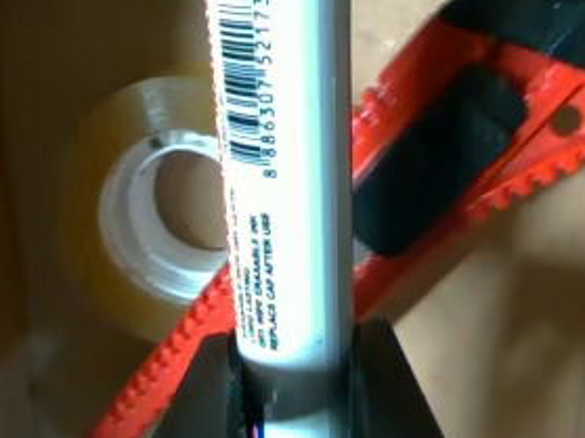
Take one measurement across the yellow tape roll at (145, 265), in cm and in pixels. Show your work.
Physical span ≈ 5.3 cm
Edge pixels: (131, 86), (151, 339)
Apparent span = √((151 - 131)² + (339 - 86)²) = 254 px
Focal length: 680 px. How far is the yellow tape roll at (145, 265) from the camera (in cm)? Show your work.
Depth = focal length · physical span / apparent span = 680 · 5.3 / 254 = 14.2 cm
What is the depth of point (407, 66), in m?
0.116
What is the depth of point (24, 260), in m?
0.158
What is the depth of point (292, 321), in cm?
7.2
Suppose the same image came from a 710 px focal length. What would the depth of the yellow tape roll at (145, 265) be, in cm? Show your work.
Depth = focal length · physical span / apparent span = 710 · 5.3 / 254 = 14.8 cm
